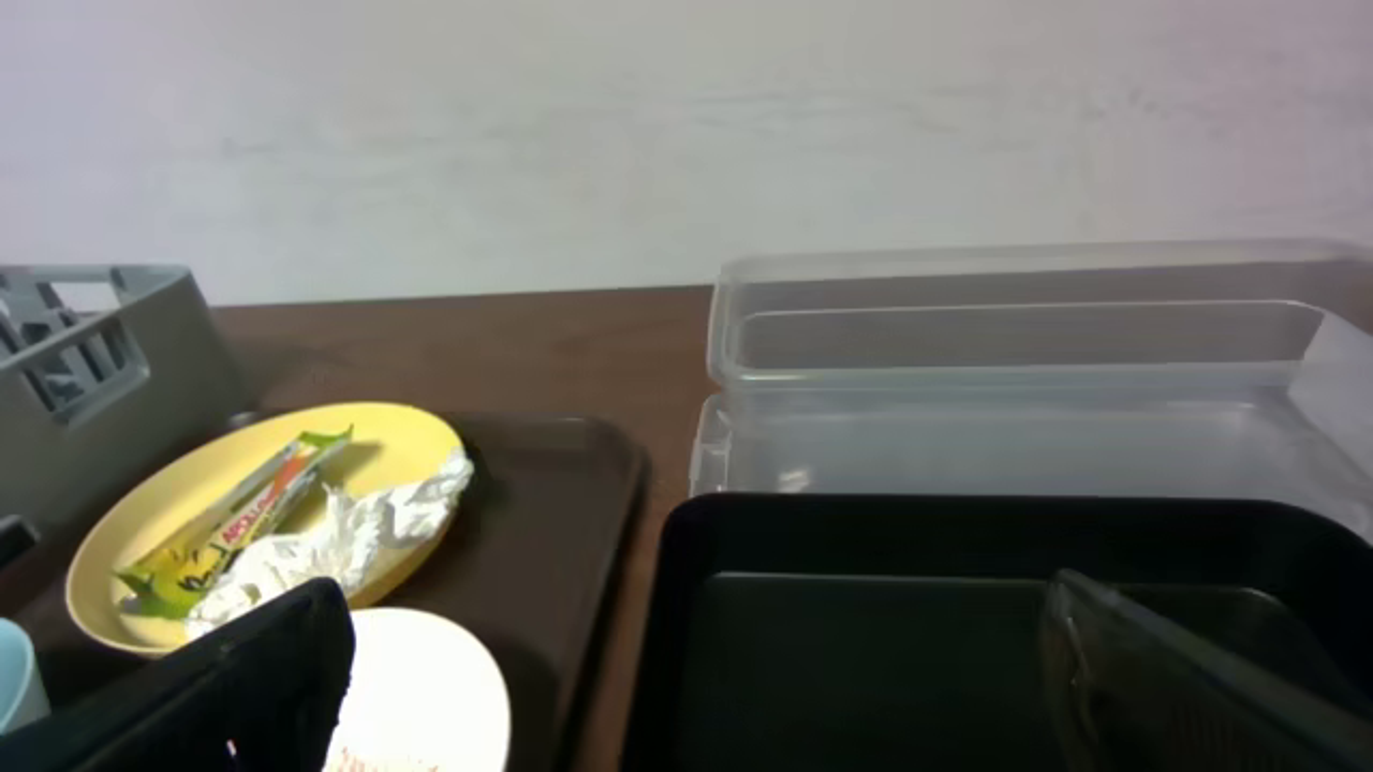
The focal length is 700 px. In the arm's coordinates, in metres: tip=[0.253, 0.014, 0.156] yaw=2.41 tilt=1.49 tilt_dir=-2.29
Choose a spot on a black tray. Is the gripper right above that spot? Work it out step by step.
Black tray: pixel (842, 644)
Going straight down, the gripper lands: below the image
Gap right in the image ≈ 0.051 m
Gap up in the image ≈ 0.132 m
Image right, in the arm's axes = (cos(yaw), sin(yaw)) = (cos(2.41), sin(2.41)) = (-0.744, 0.668)
Image up, in the arm's axes = (-sin(yaw), cos(yaw)) = (-0.668, -0.744)
Move = gap right × image right + gap up × image up = 0.051 × (-0.744, 0.668) + 0.132 × (-0.668, -0.744) = (-0.126, -0.064) m
Target = tip + move = (0.253, 0.014) + (-0.126, -0.064) = (0.127, -0.050) m
Length of the move = √((-0.126)² + (-0.064)²) = 0.141 m
Lined up (within 0.02 m)? 0.141 ≥ 0.02, so no
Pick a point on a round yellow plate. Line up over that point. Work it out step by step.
Round yellow plate: pixel (397, 451)
Going straight down, the gripper lands: below the image
Gap right in the image ≈ -0.180 m
Gap up in the image ≈ 0.267 m
Image right, in the arm's axes = (cos(yaw), sin(yaw)) = (cos(2.41), sin(2.41)) = (-0.744, 0.668)
Image up, in the arm's axes = (-sin(yaw), cos(yaw)) = (-0.668, -0.744)
Move = gap right × image right + gap up × image up = -0.180 × (-0.744, 0.668) + 0.267 × (-0.668, -0.744) = (-0.044, -0.319) m
Target = tip + move = (0.253, 0.014) + (-0.044, -0.319) = (0.209, -0.305) m
Length of the move = √((-0.044)² + (-0.319)²) = 0.322 m
Lined up before moving (within 0.02 m)? 0.322 ≥ 0.02, so no
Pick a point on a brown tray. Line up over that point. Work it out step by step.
Brown tray: pixel (518, 571)
Going straight down, the gripper lands: below the image
Gap right in the image ≈ -0.094 m
Gap up in the image ≈ 0.181 m
Image right, in the arm's axes = (cos(yaw), sin(yaw)) = (cos(2.41), sin(2.41)) = (-0.744, 0.668)
Image up, in the arm's axes = (-sin(yaw), cos(yaw)) = (-0.668, -0.744)
Move = gap right × image right + gap up × image up = -0.094 × (-0.744, 0.668) + 0.181 × (-0.668, -0.744) = (-0.051, -0.197) m
Target = tip + move = (0.253, 0.014) + (-0.051, -0.197) = (0.202, -0.183) m
Length of the move = √((-0.051)² + (-0.197)²) = 0.203 m
Lined up before moving (within 0.02 m)? 0.203 ≥ 0.02, so no
